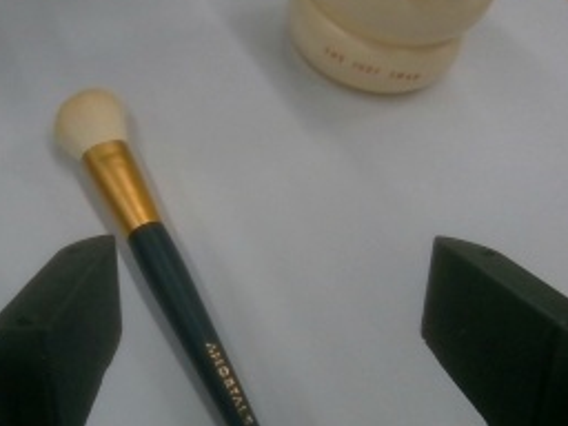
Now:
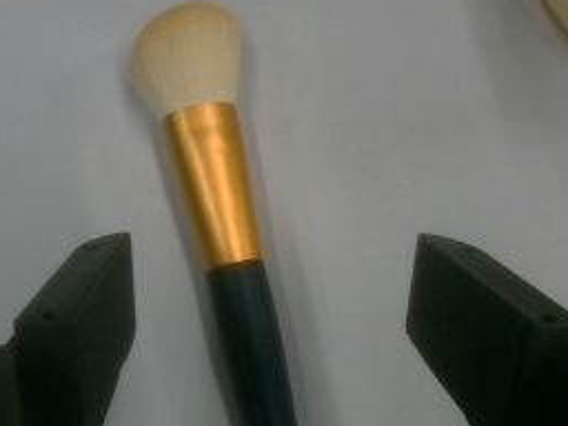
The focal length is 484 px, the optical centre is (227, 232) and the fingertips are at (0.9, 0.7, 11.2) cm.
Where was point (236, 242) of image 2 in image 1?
[141, 210]
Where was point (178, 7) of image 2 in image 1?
[79, 93]
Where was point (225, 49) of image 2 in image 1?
[114, 111]
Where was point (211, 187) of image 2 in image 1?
[120, 186]
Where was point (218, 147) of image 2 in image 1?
[119, 163]
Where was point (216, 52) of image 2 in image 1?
[108, 112]
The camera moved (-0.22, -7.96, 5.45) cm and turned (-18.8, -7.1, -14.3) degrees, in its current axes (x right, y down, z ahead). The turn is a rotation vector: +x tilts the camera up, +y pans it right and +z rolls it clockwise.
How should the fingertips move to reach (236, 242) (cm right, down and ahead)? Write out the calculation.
Match in image 1: (141, 210)
Lens distortion: small
With the camera's turn undone = (141, 210) rotated by (18.8, 7.1, 14.3) degrees = (227, 30)
Shift in y = 30 − 242 = -212 px
Pixels from centre = 30 − 232 = -202 px
Depth = (focal length × move down − pixels from centre × move ahead) ÷ shift = (484 × (-7.96) − (-202) × 5.45) ÷ (-212) = (-3852.64 − (-1100.9)) ÷ (-212) = -2751.74 ÷ (-212) = 13.0 cm
Right of the camera = (x − centre x) × depth ÷ focal length = (236 − 227) × 13.0 ÷ 484 = 0.2 cm
Down from the camera = (y − centre y) × depth ÷ focal length = (242 − 232) × 13.0 ÷ 484 = 0.3 cm
Offset = (right, down, depth) − fingertips = (0.2, 0.3, 13.0) − (0.9, 0.7, 11.2) = (-0.7, -0.4, 1.8) cm
Would closing now pinch that exact spot? no
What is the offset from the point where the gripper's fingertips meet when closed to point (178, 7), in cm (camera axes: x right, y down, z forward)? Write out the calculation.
Match in image 1: (79, 93)
Lens distortion: small
With the camera's turn undone = (79, 93) rotated by (18.8, 7.1, 14.3) degrees = (188, -128)
Shift in y = -128 − 7 = -135 px
Pixels from centre = -128 − 232 = -360 px
Depth = (focal length × move down − pixels from centre × move ahead) ÷ shift = (484 × (-7.96) − (-360) × 5.45) ÷ (-135) = (-3852.64 − (-1962)) ÷ (-135) = -1890.64 ÷ (-135) = 14.0 cm
Right of the camera = (x − centre x) × depth ÷ focal length = (178 − 227) × 14.0 ÷ 484 = -1.4 cm
Down from the camera = (y − centre y) × depth ÷ focal length = (7 − 232) × 14.0 ÷ 484 = -6.5 cm
Offset = (right, down, depth) − fingertips = (-1.4, -6.5, 14.0) − (0.9, 0.7, 11.2) = (-2.3, -7.2, 2.8) cm
Would closing now pinch that exact spot? no
